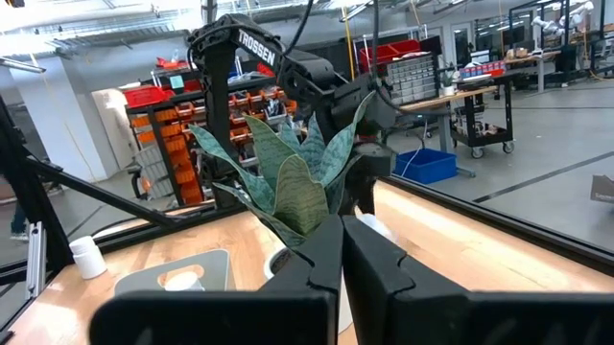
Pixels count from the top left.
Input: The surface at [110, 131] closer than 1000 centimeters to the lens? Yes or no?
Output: Yes.
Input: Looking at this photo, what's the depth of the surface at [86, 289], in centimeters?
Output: Maybe 53.2 centimeters.
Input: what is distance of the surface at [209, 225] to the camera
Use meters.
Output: The surface at [209, 225] sits about 0.708 meters away.
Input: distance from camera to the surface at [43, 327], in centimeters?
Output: Maybe 45.1 centimeters.
